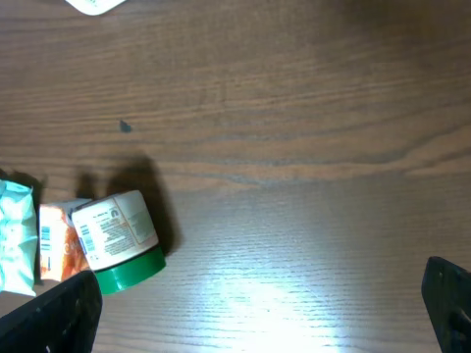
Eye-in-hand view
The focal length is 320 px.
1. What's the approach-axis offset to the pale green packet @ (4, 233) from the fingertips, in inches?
8.4 in
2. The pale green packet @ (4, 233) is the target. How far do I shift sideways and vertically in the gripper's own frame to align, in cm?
left 27.4 cm, then down 13.1 cm
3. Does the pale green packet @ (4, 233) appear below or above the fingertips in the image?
above
